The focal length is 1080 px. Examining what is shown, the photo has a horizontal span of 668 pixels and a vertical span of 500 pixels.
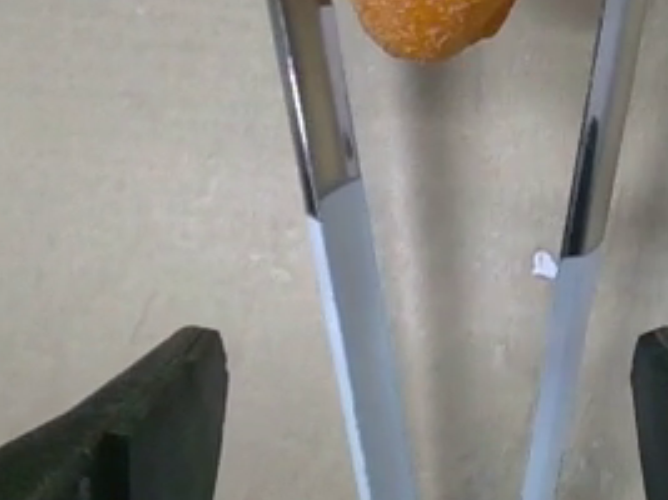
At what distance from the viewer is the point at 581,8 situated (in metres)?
0.186

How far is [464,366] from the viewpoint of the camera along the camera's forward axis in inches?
8.66

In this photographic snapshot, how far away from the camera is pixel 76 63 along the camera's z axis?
0.763ft

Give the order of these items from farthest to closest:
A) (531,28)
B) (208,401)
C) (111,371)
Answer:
(111,371)
(531,28)
(208,401)

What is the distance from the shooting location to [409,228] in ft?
0.703

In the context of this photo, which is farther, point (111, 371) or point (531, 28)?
point (111, 371)

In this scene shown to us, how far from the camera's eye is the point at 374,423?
0.219 meters

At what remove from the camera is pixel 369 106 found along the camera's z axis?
0.209 m

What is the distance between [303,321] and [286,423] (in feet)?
0.087

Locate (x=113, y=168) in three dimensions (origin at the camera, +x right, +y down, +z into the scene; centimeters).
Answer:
(-4.7, -1.8, 23.8)

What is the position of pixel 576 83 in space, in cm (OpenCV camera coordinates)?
(4.4, -3.0, 19.1)

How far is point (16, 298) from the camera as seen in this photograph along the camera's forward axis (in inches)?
10.30

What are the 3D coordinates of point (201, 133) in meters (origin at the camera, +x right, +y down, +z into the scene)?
(-0.027, -0.024, 0.226)

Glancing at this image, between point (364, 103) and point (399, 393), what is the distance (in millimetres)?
62

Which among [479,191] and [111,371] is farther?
[111,371]

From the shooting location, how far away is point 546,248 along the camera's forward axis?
0.204 meters

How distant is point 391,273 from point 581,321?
40 mm

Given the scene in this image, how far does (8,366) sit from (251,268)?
76mm

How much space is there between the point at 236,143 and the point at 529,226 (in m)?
0.062

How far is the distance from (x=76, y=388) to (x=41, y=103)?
2.72 inches

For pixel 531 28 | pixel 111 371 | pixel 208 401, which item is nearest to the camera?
pixel 208 401

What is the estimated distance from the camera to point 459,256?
0.212m
